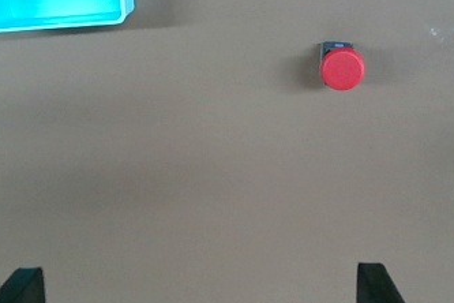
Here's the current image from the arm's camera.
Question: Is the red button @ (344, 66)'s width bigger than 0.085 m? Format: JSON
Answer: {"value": false}

